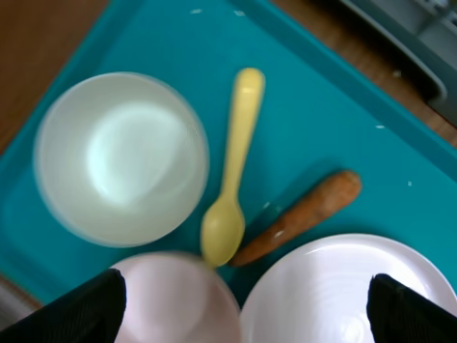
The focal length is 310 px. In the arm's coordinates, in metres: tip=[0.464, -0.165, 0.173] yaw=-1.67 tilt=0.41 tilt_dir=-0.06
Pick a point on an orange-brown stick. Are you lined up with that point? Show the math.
Orange-brown stick: pixel (336, 192)
Spot straight below the gripper: (250, 206)
Gap right in the picture ~ 0.065 m
Gap up in the picture ~ 0.014 m
Picture right, in the arm's axes = (cos(yaw), sin(yaw)) = (cos(-1.67), sin(-1.67)) = (-0.099, -0.995)
Picture up, in the arm's axes = (-sin(yaw), cos(yaw)) = (0.995, -0.099)
Move = gap right * picture right + gap up * picture up = 0.065 * (-0.099, -0.995) + 0.014 * (0.995, -0.099) = (0.007, -0.066) m
Goal = tip + move = (0.464, -0.165) + (0.007, -0.066) = (0.471, -0.231) m
Distance to move = sqrt(0.007**2 + (-0.066)**2) = 0.066 m
Lined up (within 0.02 m)? 0.066 >= 0.02, so no
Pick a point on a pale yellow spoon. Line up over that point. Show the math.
Pale yellow spoon: pixel (224, 220)
Spot straight below the gripper: (250, 206)
Gap right in the picture ~ -0.021 m
Gap up in the picture ~ -0.009 m
Picture right, in the arm's axes = (cos(yaw), sin(yaw)) = (cos(-1.67), sin(-1.67)) = (-0.099, -0.995)
Picture up, in the arm's axes = (-sin(yaw), cos(yaw)) = (0.995, -0.099)
Move = gap right * picture right + gap up * picture up = -0.021 * (-0.099, -0.995) + (-0.009) * (0.995, -0.099) = (-0.007, 0.022) m
Goal = tip + move = (0.464, -0.165) + (-0.007, 0.022) = (0.457, -0.143) m
Distance to move = sqrt((-0.007)**2 + 0.022**2) = 0.023 m
Lined up before the move (within 0.02 m)? 0.023 >= 0.02, so no
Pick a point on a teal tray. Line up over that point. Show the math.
Teal tray: pixel (334, 126)
Spot straight below the gripper: (250, 206)
Gap right in the picture ~ 0.070 m
Gap up in the picture ~ 0.068 m
Picture right, in the arm's axes = (cos(yaw), sin(yaw)) = (cos(-1.67), sin(-1.67)) = (-0.099, -0.995)
Picture up, in the arm's axes = (-sin(yaw), cos(yaw)) = (0.995, -0.099)
Move = gap right * picture right + gap up * picture up = 0.070 * (-0.099, -0.995) + 0.068 * (0.995, -0.099) = (0.061, -0.076) m
Goal = tip + move = (0.464, -0.165) + (0.061, -0.076) = (0.525, -0.241) m
Distance to move = sqrt(0.061**2 + (-0.076)**2) = 0.097 m
Lined up before the move (within 0.02 m)? 0.097 >= 0.02, so no
